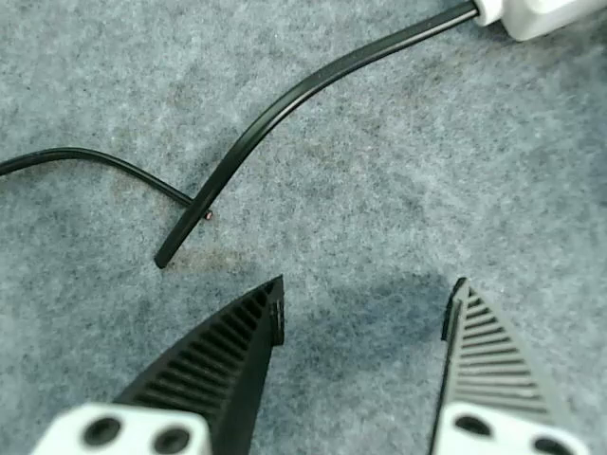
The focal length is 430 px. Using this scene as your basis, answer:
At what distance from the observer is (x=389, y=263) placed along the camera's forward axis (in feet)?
0.42

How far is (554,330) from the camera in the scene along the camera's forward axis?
121 mm

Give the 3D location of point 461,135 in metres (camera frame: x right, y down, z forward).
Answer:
(0.047, -0.027, 0.128)

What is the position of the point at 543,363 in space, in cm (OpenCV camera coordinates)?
(6.8, 3.8, 12.1)

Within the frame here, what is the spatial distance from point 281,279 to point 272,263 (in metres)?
0.01

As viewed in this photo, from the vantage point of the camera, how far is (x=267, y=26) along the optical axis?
0.455 ft

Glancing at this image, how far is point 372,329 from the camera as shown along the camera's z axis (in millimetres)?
129

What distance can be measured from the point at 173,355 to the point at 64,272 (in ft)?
0.25

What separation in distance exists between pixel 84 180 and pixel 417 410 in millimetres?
130

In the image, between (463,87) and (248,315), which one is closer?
(248,315)

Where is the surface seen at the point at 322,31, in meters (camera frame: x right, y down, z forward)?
(0.006, -0.062, 0.136)

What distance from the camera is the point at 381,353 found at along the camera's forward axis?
0.419 feet

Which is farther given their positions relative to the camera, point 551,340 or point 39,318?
point 39,318

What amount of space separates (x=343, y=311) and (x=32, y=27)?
14.8 centimetres

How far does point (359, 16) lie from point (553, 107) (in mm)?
64

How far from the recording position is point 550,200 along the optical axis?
12.3cm

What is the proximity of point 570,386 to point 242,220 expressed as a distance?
0.349ft

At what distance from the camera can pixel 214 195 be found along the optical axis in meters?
0.12

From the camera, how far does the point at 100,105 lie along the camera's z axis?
14.6cm

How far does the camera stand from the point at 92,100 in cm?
14.7

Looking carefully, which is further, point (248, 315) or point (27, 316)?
point (27, 316)
